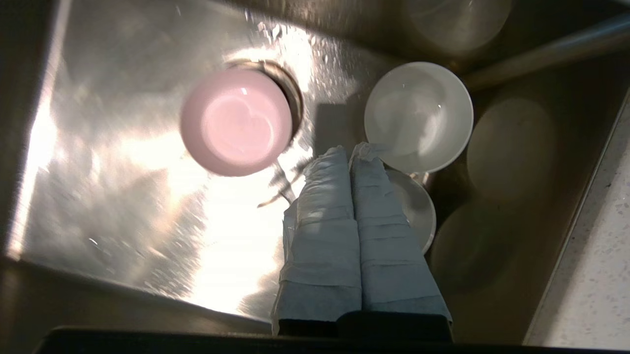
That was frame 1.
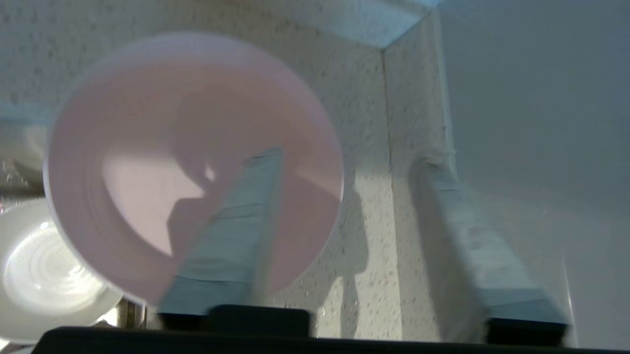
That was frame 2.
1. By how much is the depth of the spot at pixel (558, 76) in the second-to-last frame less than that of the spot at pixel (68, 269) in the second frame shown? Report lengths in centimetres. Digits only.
5.9
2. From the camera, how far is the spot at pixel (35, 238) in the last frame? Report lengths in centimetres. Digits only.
30.7
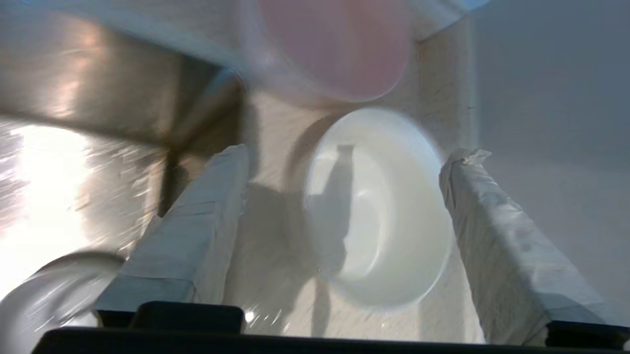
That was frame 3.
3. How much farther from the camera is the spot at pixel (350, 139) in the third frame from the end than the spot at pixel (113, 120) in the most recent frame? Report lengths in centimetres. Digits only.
9.0
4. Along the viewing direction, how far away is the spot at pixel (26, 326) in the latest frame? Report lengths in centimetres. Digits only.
28.6
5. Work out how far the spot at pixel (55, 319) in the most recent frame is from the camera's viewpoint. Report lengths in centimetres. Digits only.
29.6
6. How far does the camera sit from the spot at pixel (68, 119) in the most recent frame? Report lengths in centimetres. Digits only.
31.3
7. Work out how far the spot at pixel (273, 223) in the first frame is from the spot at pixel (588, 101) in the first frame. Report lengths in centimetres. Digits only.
33.3
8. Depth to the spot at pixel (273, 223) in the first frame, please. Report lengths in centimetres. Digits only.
41.2
